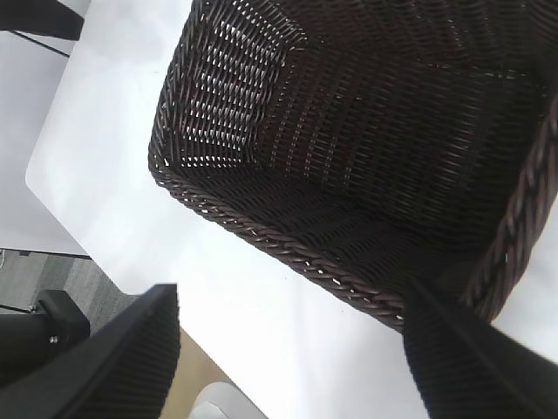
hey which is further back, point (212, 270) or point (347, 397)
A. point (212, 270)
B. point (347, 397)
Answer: A
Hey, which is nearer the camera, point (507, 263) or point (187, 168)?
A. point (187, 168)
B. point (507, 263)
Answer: B
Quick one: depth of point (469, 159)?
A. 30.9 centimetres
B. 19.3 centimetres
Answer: A
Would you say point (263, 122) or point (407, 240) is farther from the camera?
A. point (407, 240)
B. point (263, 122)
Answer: B
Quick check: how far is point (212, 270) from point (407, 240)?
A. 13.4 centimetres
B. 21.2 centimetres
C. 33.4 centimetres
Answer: B
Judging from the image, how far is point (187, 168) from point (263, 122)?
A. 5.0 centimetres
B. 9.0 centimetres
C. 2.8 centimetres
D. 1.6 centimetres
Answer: B
